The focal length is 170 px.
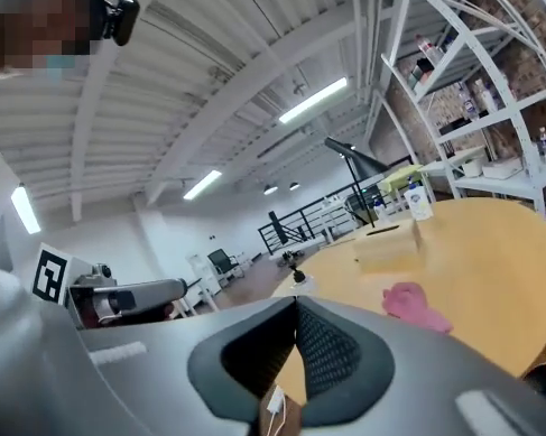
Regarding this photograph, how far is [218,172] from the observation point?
3.270m

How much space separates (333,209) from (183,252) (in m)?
3.467

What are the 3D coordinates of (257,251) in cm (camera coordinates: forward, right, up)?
(509.2, -48.4, -101.5)

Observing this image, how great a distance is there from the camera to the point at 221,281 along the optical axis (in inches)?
160.82

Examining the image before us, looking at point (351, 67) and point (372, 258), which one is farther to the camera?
point (351, 67)

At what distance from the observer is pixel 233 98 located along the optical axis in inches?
74.18

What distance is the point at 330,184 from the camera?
447.4 centimetres

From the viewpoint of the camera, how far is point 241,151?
409.3 centimetres

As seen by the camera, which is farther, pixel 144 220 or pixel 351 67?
pixel 144 220

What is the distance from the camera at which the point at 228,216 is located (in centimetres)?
517.6

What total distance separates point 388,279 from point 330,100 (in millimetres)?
3752

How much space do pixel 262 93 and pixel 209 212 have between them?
348.3 cm

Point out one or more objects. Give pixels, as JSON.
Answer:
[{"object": "dispenser", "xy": [297, 272]}, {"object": "cloth", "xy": [415, 305]}]

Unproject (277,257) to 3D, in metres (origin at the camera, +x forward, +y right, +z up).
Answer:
(3.952, 0.095, -0.930)

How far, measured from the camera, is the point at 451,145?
1.396m

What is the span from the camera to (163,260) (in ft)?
10.982

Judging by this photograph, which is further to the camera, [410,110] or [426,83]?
[410,110]

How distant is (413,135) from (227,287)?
5.333 metres
